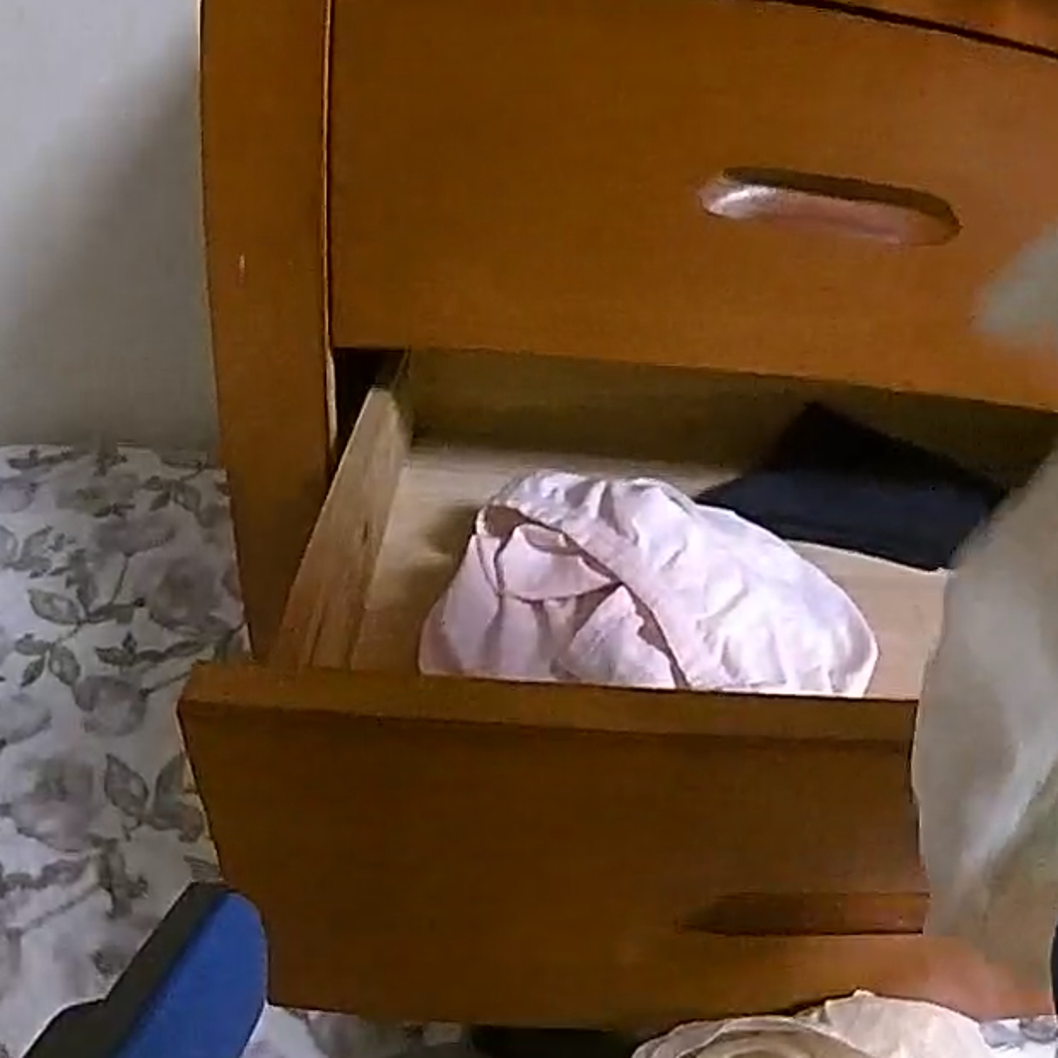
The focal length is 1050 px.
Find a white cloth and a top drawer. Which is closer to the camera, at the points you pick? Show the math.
White cloth: at (585, 578), depth ≈ 39.9 cm
Top drawer: at (575, 170), depth ≈ 35.5 cm
Compare the depths: 35.5 < 39.9
Answer: top drawer
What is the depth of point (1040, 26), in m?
0.32
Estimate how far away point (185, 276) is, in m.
0.75
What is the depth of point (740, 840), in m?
0.28
